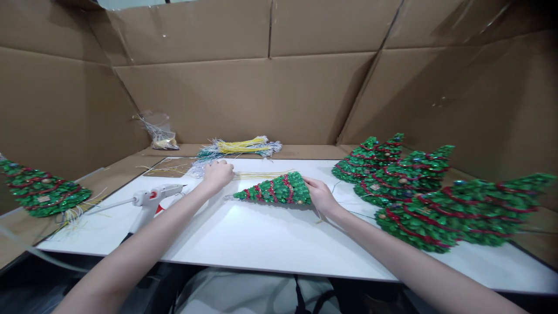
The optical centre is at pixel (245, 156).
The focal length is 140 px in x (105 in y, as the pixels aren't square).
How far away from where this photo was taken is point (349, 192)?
0.358m

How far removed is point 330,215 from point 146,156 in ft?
2.322

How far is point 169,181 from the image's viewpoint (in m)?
0.439

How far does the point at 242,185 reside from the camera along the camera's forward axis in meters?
0.406

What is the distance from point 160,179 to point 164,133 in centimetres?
36.1

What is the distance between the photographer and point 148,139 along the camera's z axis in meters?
0.712

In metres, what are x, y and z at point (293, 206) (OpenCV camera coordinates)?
(0.115, 0.160, 0.328)

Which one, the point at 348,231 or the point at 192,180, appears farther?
the point at 192,180

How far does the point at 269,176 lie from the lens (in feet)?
1.450

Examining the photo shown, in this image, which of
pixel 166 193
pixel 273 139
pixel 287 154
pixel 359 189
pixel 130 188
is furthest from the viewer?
pixel 273 139

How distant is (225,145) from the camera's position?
56.9 centimetres

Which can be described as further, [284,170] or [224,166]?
[284,170]

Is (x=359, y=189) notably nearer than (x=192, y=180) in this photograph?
Yes

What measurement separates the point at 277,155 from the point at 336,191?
27.1 centimetres

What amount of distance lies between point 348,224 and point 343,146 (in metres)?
0.546

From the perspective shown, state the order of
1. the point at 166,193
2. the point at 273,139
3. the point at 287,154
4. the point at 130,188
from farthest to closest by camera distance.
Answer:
1. the point at 273,139
2. the point at 287,154
3. the point at 130,188
4. the point at 166,193

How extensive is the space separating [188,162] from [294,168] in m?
0.401

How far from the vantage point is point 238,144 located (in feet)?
1.995

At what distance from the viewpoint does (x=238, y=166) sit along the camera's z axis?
1.650ft

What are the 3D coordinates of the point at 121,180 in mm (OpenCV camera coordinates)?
(-401, 107, 438)

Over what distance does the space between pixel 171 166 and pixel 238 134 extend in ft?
1.162

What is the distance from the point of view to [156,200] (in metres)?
0.285

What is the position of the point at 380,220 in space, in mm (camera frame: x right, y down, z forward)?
(267, 170, 270)
